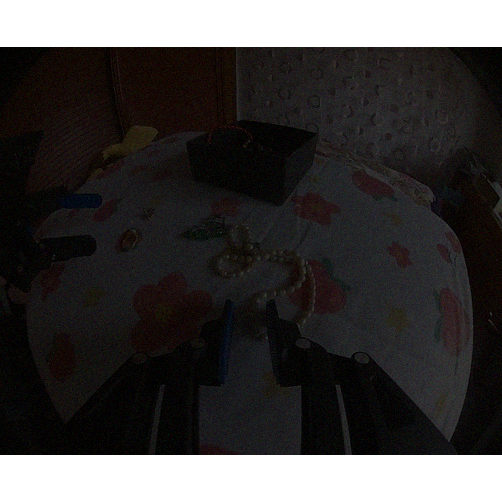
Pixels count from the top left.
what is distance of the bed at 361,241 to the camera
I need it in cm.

17.0 centimetres

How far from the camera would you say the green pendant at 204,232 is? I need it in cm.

16.6 centimetres

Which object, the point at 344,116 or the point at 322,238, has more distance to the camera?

The point at 344,116

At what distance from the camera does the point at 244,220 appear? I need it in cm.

18.7 centimetres

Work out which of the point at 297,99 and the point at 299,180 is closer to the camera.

The point at 299,180

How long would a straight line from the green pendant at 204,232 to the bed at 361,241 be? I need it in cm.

15.1 centimetres

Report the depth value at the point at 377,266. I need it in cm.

15.2 centimetres

